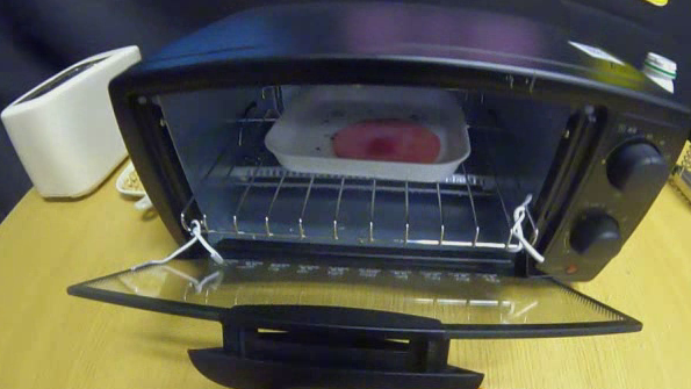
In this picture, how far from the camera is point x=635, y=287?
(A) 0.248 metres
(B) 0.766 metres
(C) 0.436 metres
(A)
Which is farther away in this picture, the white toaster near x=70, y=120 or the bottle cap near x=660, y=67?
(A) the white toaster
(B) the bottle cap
(A)
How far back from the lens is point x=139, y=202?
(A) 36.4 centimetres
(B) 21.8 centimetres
(A)
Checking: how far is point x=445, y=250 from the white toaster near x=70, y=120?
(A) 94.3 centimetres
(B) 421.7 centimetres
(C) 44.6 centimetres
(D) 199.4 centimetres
(C)
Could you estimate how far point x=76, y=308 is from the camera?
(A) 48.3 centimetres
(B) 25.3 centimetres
(B)
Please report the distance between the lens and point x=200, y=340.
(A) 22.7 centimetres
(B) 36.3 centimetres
(A)
